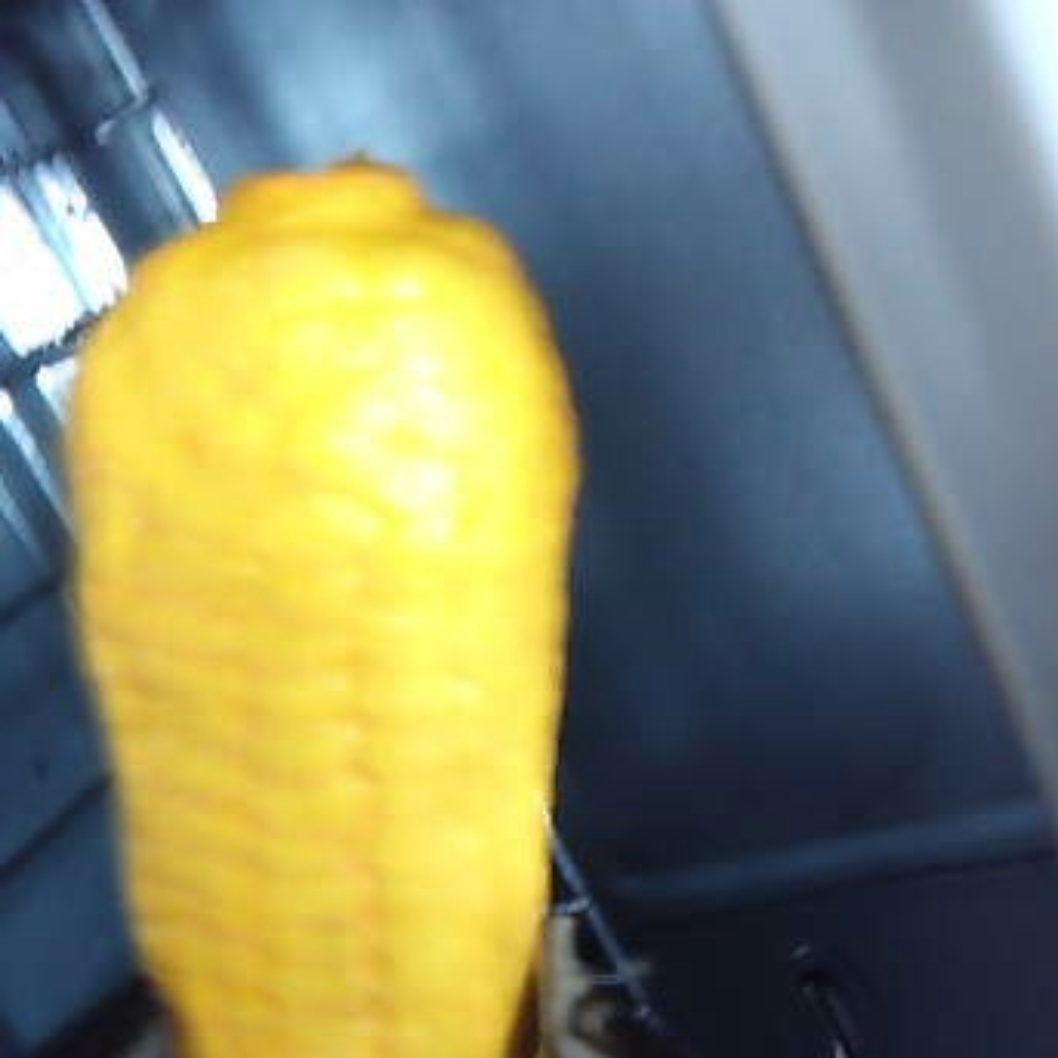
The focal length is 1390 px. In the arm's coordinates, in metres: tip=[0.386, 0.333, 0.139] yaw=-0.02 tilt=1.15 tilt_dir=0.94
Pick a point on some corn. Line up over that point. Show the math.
Corn: pixel (331, 744)
Spot straight below the gripper: (368, 1003)
Error right in the image ≈ -0.036 m
Error up in the image ≈ 0.006 m
Image right, in the arm's axes = (cos(yaw), sin(yaw)) = (cos(-0.02), sin(-0.02)) = (1.000, -0.020)
Image up, in the arm's axes = (-sin(yaw), cos(yaw)) = (0.020, 1.000)
Move = error right × image right + error up × image up = -0.036 × (1.000, -0.020) + 0.006 × (0.020, 1.000) = (-0.036, 0.007) m
New position = tip + move = (0.386, 0.333) + (-0.036, 0.007) = (0.350, 0.340) m
Length of the move = √((-0.036)² + 0.007²) = 0.037 m
Lined up before the move (within 0.02 m)? 0.037 ≥ 0.02, so no
